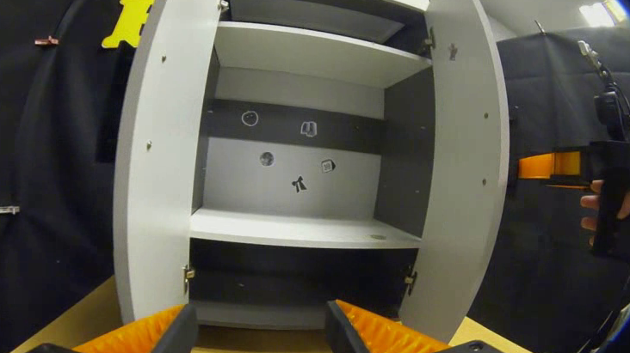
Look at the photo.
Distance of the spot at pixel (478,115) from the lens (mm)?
415 millimeters
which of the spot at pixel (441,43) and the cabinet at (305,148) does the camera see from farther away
the cabinet at (305,148)
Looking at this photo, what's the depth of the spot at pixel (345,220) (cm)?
73.6 centimeters
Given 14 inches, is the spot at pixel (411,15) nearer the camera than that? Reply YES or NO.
NO
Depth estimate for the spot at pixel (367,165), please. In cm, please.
80.4 centimeters
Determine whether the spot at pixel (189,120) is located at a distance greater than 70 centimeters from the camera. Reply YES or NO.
NO
